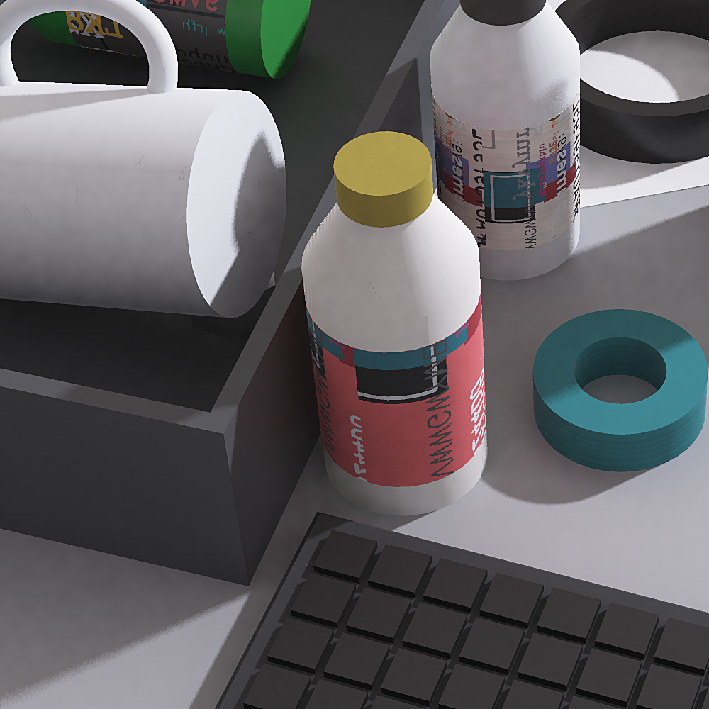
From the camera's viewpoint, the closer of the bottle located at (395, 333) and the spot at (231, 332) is the bottle located at (395, 333).
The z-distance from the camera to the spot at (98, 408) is 71.0 cm.
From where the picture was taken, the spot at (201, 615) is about 74.5 cm away.
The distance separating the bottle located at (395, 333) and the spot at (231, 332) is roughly 13.3 cm.
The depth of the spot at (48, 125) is 78.1 cm.
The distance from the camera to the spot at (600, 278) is 84.3 cm.
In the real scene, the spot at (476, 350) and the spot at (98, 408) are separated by 12.4 cm, point to point.
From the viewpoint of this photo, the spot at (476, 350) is 73.7 cm away.
